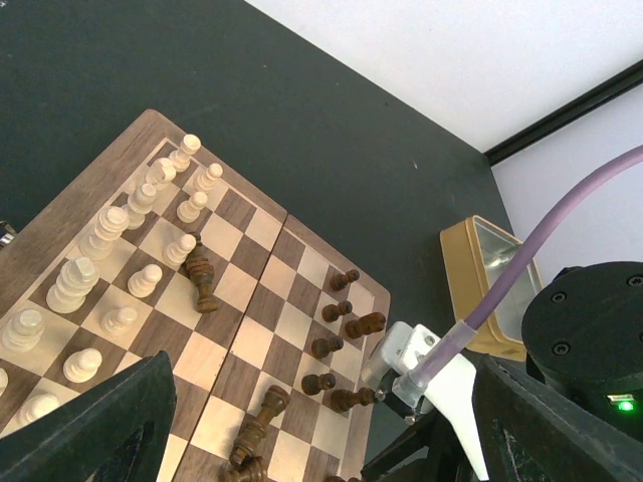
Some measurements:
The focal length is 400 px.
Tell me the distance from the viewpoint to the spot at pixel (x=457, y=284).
about 539 mm

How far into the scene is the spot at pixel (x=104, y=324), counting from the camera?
about 227 mm

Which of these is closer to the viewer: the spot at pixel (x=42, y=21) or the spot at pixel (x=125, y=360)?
the spot at pixel (x=125, y=360)

